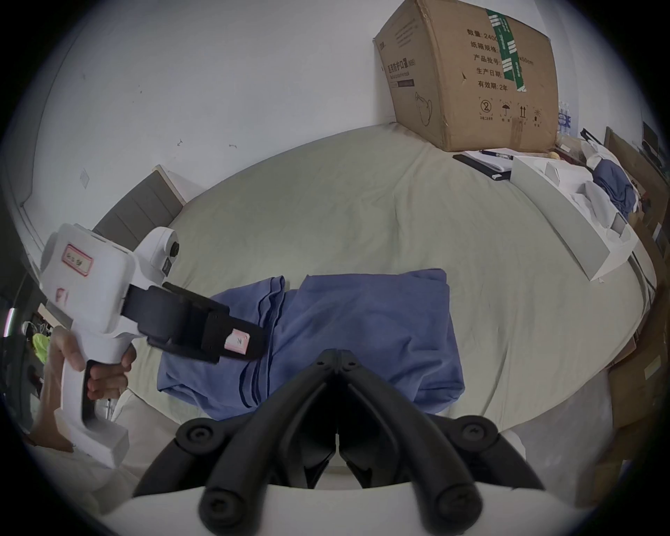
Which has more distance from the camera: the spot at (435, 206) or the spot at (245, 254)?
The spot at (245, 254)
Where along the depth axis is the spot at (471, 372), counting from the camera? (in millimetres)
144 mm
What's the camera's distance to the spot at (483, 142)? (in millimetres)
405 mm
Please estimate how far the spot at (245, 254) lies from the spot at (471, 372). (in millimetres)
411 mm
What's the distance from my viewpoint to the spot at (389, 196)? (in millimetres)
354 mm
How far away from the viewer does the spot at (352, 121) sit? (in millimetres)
874 mm
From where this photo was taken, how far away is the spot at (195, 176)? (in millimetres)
1039 mm
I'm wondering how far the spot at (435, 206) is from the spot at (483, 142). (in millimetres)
398 mm
